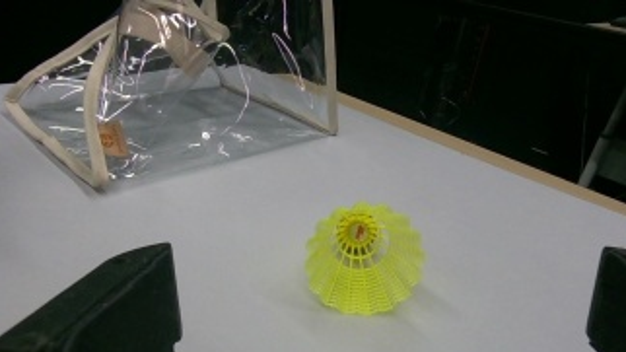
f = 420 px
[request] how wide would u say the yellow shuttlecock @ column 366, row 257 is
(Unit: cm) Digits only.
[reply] 6.3
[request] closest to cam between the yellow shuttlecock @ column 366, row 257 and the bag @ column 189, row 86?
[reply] yellow shuttlecock
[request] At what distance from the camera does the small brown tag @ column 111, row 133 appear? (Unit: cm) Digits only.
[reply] 32.7
